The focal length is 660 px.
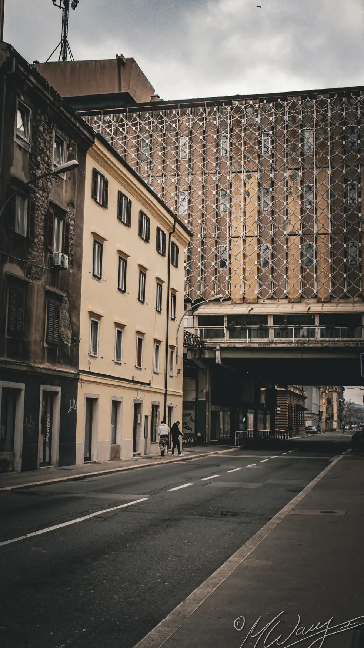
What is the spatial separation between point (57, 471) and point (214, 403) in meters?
33.4

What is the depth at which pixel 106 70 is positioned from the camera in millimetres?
71806

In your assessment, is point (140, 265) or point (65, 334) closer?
point (65, 334)

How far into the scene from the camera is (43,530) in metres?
10.4

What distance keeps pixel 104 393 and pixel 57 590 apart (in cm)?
2167

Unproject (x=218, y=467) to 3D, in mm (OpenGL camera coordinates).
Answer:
(1462, -5767, -26683)

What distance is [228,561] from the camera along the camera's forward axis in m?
8.11

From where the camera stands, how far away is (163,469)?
25007 mm

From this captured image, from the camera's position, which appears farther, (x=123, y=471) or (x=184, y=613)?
(x=123, y=471)

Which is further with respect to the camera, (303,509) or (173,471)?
(173,471)

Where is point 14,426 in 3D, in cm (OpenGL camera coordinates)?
(-536, -330, -2120)

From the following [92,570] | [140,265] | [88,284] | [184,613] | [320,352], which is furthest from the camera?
[320,352]

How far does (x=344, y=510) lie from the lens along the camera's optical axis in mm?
12958

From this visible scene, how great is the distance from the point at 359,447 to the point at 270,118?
3723 cm

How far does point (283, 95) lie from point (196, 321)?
26.9 metres

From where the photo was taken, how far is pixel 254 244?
66.4m

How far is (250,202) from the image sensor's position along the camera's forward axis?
66973mm

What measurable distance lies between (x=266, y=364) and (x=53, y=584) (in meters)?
48.6

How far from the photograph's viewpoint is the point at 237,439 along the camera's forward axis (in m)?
49.8

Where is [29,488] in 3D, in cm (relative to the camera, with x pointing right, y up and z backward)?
(-400, -431, -1727)

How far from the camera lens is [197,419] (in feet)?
165

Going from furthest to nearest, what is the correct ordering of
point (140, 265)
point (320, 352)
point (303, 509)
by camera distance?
point (320, 352)
point (140, 265)
point (303, 509)

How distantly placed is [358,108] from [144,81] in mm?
24904
